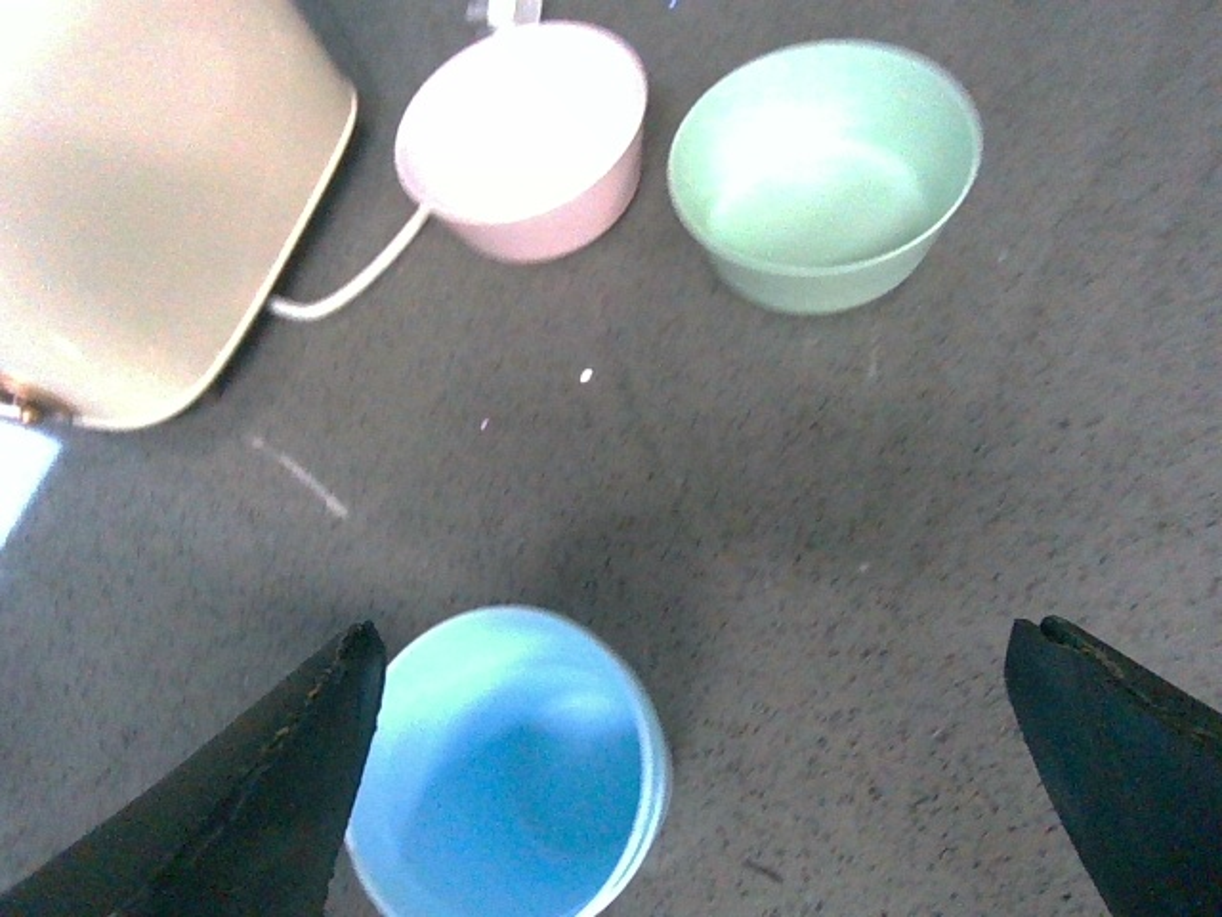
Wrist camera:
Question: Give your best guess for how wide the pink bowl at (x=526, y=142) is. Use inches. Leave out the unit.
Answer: 4.6

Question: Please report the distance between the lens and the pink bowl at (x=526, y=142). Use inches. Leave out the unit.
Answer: 15.3

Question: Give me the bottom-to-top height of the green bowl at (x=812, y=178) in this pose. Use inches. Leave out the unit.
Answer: 1.9

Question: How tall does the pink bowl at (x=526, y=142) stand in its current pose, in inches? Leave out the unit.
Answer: 1.9

